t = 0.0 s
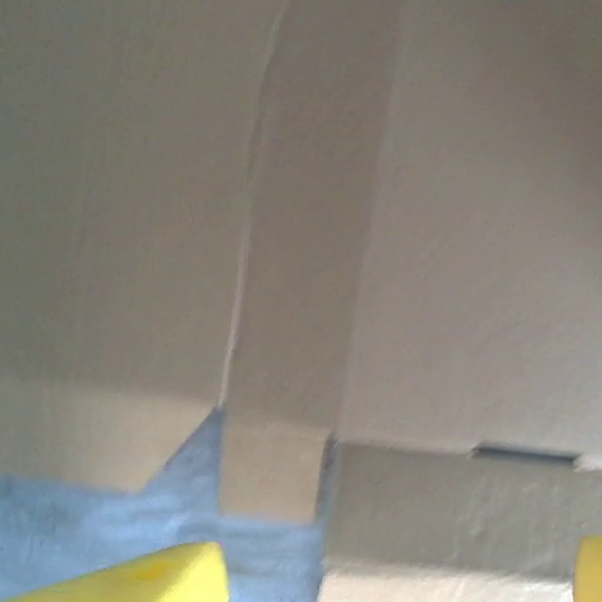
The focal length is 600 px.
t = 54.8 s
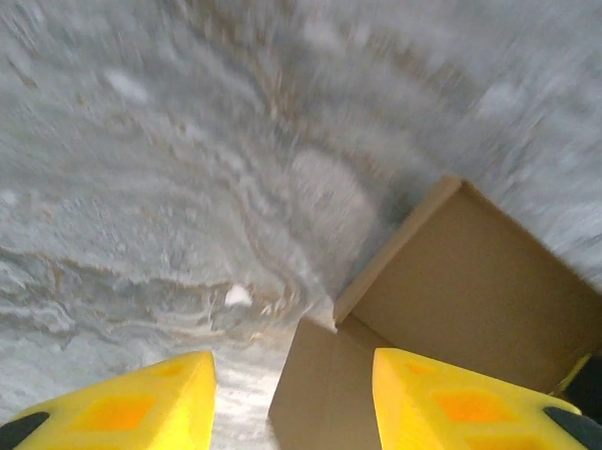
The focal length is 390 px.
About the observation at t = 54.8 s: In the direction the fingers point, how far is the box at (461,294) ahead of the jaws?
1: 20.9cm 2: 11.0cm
1
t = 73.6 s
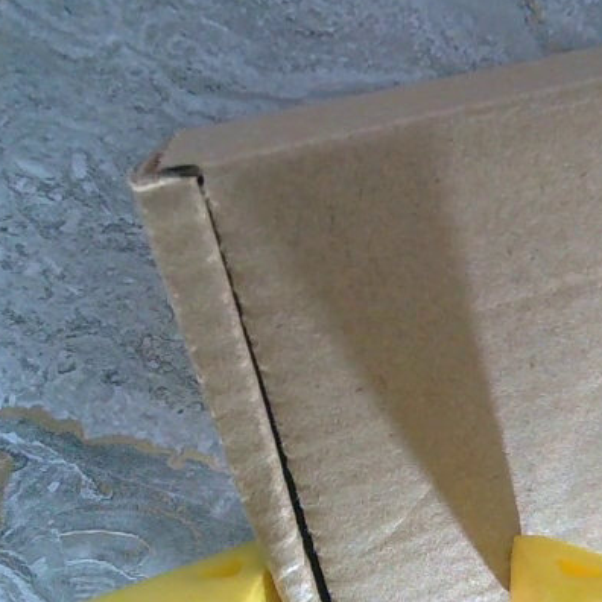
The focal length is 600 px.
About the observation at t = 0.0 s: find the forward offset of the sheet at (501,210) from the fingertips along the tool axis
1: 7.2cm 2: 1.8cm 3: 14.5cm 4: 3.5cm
3
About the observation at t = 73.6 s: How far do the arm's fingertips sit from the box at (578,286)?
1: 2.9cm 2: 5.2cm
2
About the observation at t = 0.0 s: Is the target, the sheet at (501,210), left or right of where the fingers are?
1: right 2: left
1
